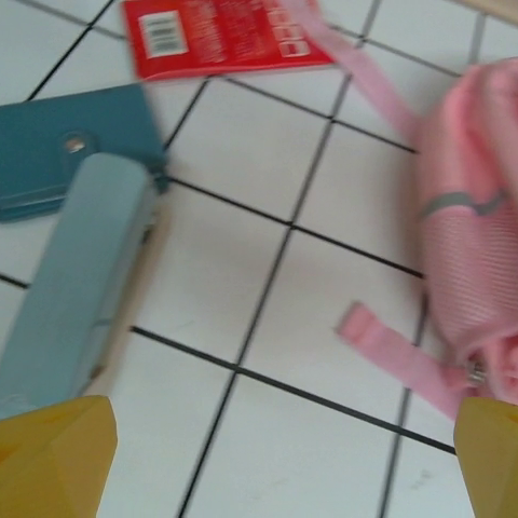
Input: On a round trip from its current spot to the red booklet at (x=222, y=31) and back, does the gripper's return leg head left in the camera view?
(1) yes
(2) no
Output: 2
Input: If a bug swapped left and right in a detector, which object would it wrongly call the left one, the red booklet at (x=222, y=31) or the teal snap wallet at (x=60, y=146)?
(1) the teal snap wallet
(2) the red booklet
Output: 2
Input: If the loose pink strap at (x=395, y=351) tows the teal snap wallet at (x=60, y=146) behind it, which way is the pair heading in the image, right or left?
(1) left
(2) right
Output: 2
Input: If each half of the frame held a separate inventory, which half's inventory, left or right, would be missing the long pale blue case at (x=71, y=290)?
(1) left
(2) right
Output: 2
